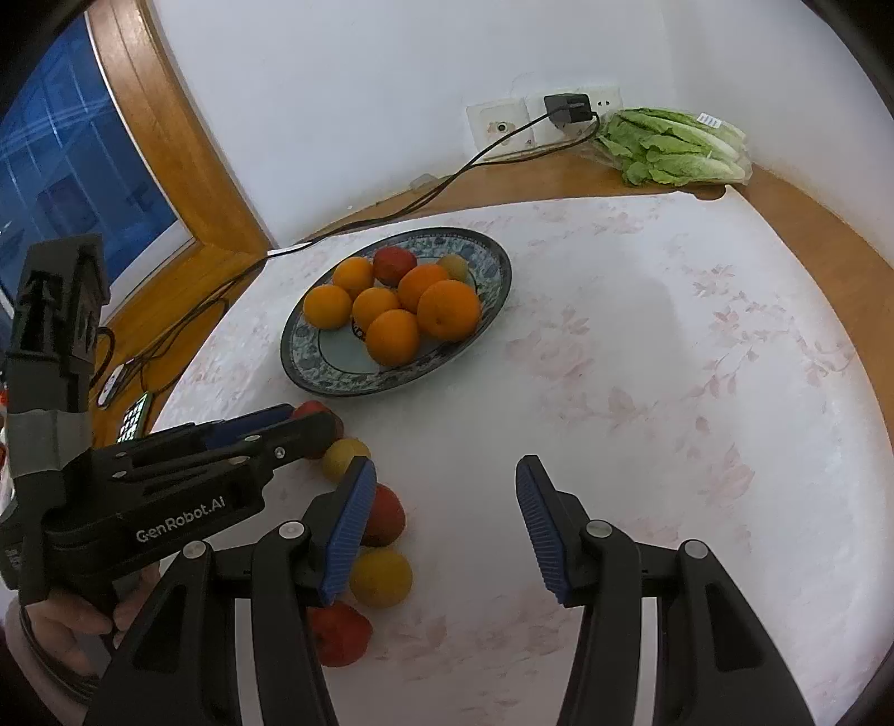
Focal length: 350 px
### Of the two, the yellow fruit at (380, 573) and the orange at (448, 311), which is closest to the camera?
The yellow fruit

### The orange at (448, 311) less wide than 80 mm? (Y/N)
Y

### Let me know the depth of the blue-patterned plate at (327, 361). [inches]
About 8.9 in

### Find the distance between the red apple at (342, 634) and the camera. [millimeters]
About 100 mm

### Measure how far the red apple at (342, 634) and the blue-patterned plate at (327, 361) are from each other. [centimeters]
About 17.2 cm

